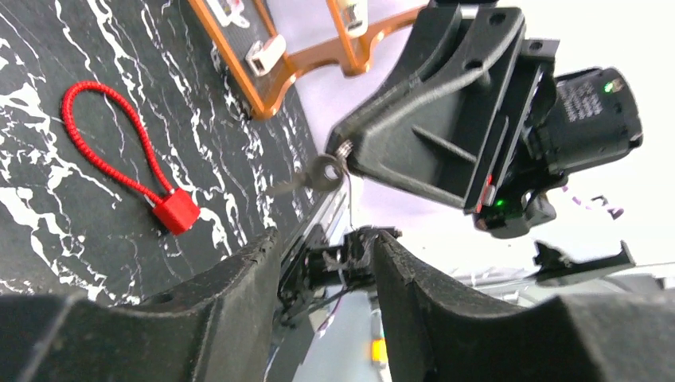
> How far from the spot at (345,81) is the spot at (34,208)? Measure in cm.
58.7cm
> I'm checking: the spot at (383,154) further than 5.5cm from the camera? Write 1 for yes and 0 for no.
1
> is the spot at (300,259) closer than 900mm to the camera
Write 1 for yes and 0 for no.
1
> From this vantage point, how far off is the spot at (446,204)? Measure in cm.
16.1cm
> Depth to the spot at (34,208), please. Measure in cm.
21.3cm
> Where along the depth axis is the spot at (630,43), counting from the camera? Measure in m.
0.570m
